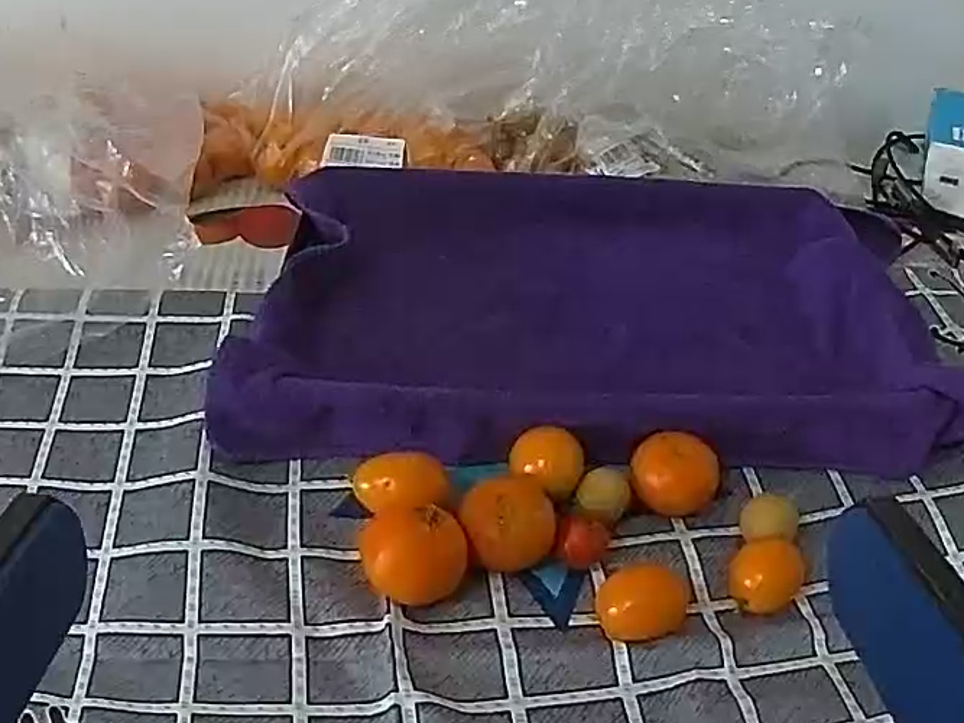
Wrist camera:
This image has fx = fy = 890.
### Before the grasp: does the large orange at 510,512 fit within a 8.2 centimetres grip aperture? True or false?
true

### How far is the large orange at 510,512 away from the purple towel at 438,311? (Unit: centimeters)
Looks like 16.7 centimetres.

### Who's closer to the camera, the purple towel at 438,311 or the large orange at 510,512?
The large orange.

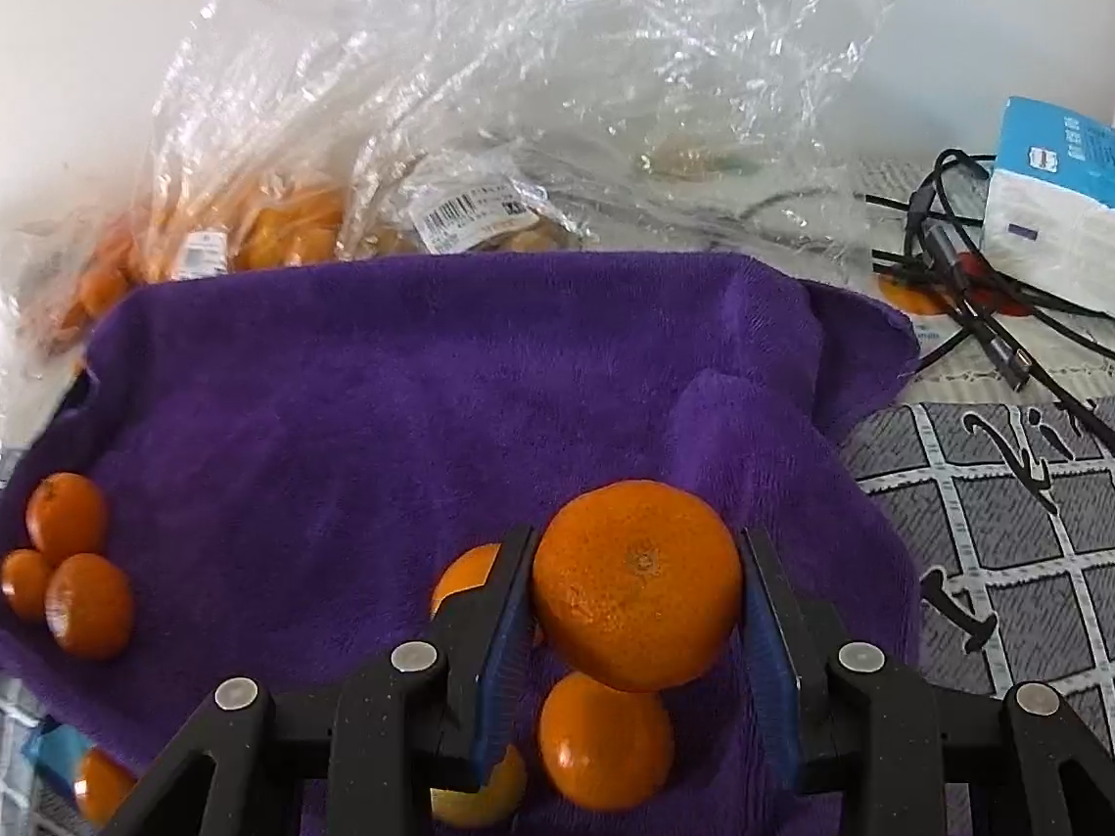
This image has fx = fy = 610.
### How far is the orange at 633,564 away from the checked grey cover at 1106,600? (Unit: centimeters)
Looks like 16.2 centimetres.

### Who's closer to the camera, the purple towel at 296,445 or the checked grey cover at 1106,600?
The checked grey cover.

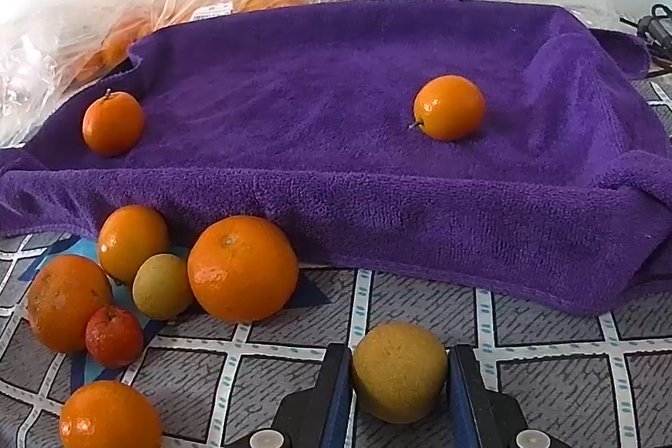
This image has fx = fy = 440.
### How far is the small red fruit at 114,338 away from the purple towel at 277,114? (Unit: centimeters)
Looks like 15.5 centimetres.

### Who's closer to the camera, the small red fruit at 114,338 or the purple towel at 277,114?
The small red fruit.

